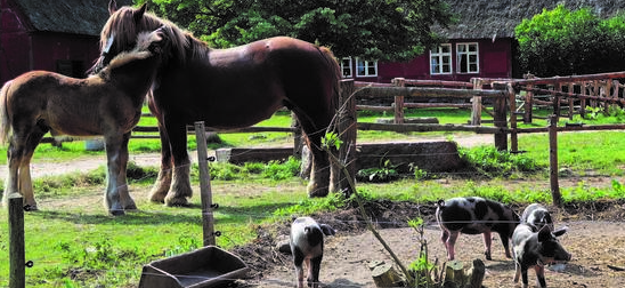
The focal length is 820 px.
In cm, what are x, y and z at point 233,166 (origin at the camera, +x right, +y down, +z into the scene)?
(-131, 37, 1367)

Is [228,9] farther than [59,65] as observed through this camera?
No

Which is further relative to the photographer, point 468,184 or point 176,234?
point 468,184

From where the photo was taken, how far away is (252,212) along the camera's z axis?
980cm

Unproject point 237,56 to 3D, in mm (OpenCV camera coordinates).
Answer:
(-931, -1087, 10286)

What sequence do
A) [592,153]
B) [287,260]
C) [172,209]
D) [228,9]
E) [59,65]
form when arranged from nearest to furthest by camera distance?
[287,260] → [172,209] → [592,153] → [228,9] → [59,65]

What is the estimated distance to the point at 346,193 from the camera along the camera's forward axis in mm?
9242

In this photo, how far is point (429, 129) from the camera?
515 inches

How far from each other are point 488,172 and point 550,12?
22.6 metres

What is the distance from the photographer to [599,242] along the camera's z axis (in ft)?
25.0

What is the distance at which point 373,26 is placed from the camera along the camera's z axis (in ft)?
88.9

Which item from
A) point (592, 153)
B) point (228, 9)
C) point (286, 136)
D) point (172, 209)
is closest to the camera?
point (172, 209)

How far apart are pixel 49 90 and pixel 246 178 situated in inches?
165

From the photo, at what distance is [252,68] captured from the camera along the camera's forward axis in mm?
10166

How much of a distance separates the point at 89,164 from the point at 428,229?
872cm

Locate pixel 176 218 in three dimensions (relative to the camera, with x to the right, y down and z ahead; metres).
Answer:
(-1.53, 0.84, 9.28)

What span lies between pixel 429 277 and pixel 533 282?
142cm

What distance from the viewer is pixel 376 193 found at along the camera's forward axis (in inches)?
394

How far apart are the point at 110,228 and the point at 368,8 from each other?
768 inches

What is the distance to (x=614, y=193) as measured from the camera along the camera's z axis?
9581 mm

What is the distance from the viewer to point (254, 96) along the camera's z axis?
1019 centimetres

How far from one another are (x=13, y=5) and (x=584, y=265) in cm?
3173
